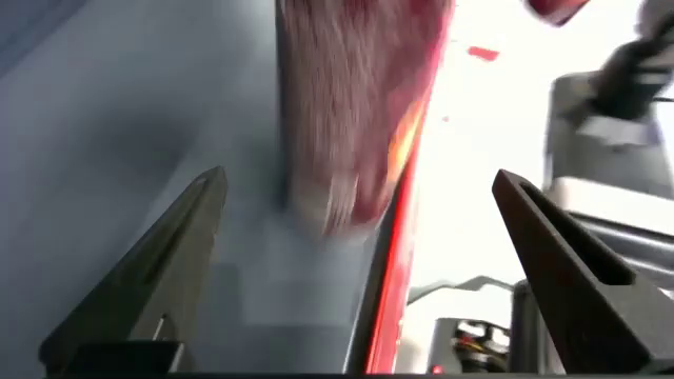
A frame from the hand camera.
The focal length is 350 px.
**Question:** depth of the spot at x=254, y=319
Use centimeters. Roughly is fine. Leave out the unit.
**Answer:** 17

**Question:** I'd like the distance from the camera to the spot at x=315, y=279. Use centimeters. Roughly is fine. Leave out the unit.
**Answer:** 19

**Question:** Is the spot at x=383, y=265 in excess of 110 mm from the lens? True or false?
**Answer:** True

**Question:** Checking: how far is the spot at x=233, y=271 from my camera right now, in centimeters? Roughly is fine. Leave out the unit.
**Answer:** 19

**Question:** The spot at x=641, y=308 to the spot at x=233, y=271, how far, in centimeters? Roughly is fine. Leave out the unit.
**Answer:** 17

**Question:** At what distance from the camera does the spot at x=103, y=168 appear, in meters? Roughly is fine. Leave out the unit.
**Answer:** 0.21

